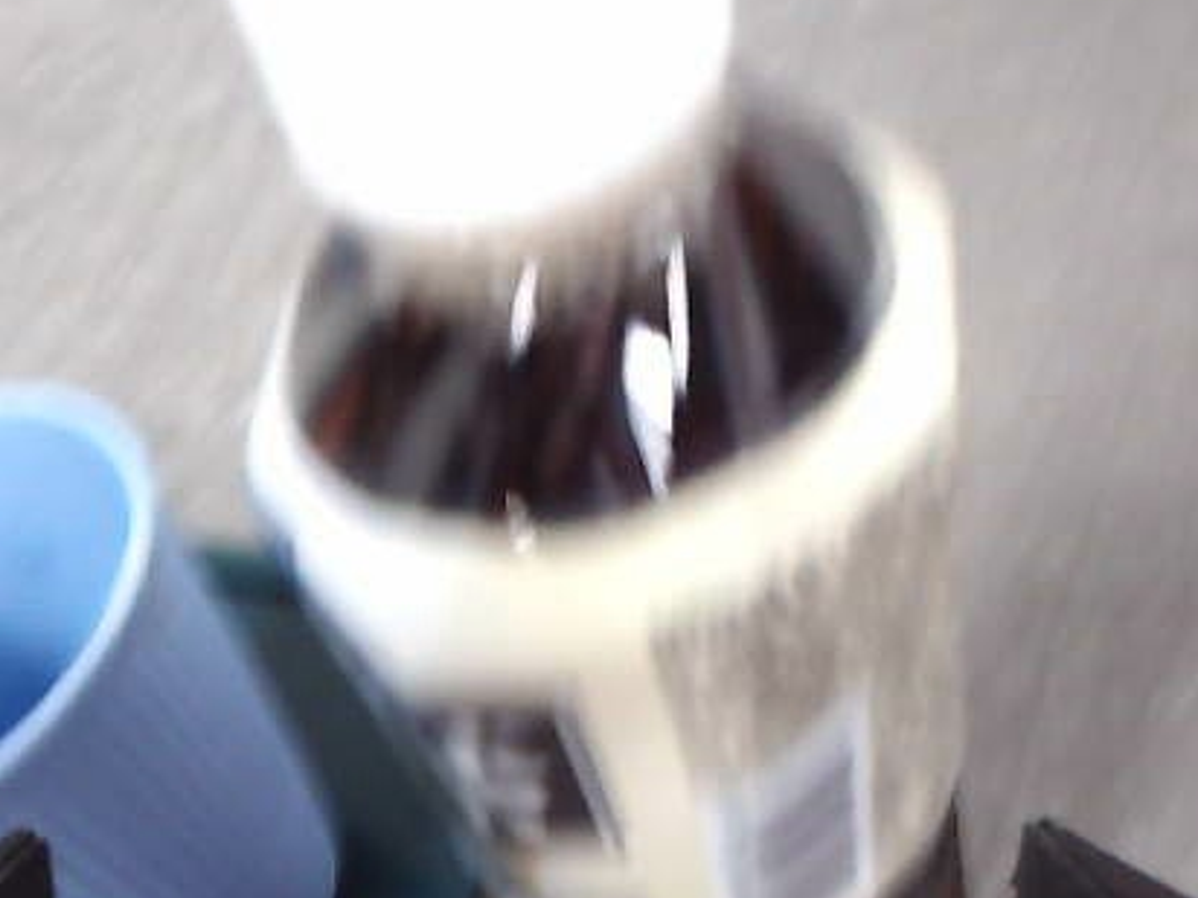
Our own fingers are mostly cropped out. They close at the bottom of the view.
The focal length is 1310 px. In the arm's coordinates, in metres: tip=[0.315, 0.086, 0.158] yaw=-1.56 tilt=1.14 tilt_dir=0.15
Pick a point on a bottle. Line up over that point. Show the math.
Bottle: at (655, 588)
Going straight down, the gripper lands at: (542, 868)
Error right in the picture: about 0.020 m
Error up in the picture: about -0.002 m
Picture right, in the arm's axes = (cos(yaw), sin(yaw)) = (cos(-1.56), sin(-1.56)) = (0.011, -1.000)
Picture up, in the arm's axes = (-sin(yaw), cos(yaw)) = (1.000, 0.011)
Move = error right * picture right + error up * picture up = 0.020 * (0.011, -1.000) + (-0.002) * (1.000, 0.011) = (-0.002, -0.020) m
Target = tip + move = (0.315, 0.086) + (-0.002, -0.020) = (0.313, 0.066) m
Length of the move = sqrt((-0.002)^2 + (-0.020)^2) = 0.02010 m
Lined up already (within 0.02 m)? 0.02010 >= 0.02, so no
